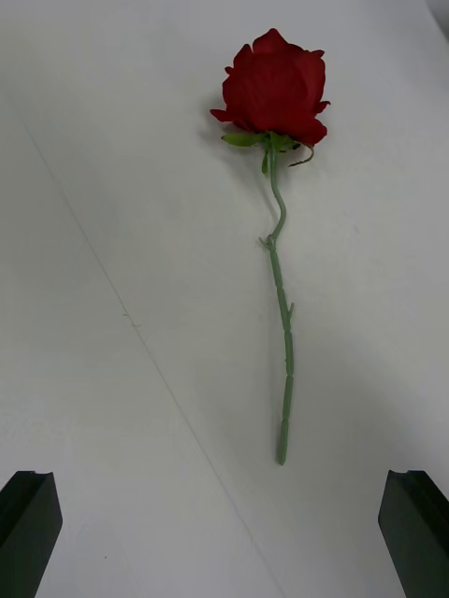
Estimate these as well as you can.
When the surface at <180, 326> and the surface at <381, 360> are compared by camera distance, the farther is the surface at <381, 360>.
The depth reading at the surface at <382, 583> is 27 cm.
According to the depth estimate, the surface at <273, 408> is 27 cm from the camera.
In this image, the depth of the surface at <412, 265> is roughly 33 cm.
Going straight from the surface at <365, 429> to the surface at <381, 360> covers 6 cm.
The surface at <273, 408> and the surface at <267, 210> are 16 cm apart.
